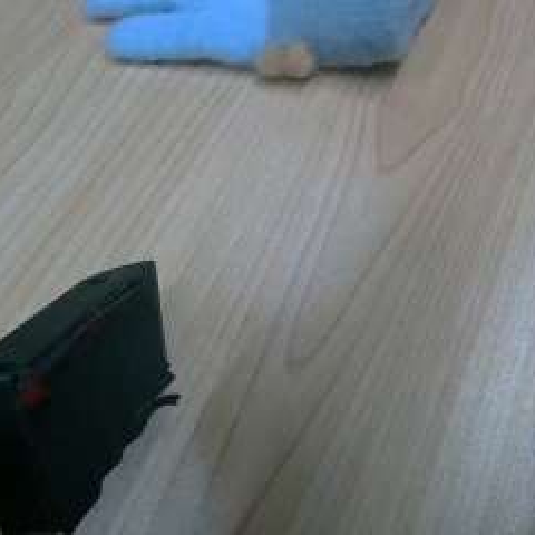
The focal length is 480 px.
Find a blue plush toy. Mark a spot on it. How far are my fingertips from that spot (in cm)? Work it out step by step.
Where the fingertips would meet: pixel (389, 295), depth ≈ 11.2 cm
Blue plush toy: pixel (288, 39), depth ≈ 14.4 cm
Ahead = object depth - fingertip depth = 14.4 - 11.2 = 3.2 cm
Right of the fingertips ≈ -2.7 cm
Down from the fingertips ≈ -7.5 cm
Straight-line distance = sqrt(ahead^2 + right^2 + down^2) = sqrt(3.2^2 + (-2.7)^2 + (-7.5)^2) = 8.6 cm
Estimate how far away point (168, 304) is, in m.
0.118
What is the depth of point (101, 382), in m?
0.069
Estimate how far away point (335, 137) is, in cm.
14.0
